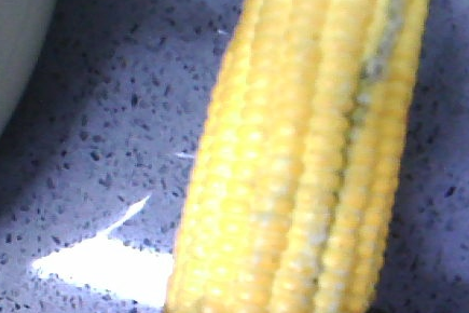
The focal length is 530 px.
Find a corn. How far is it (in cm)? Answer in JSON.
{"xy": [280, 242], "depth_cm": 9.5}
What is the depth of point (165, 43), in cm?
15.1
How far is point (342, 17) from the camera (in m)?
0.101
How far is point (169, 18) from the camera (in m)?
0.150
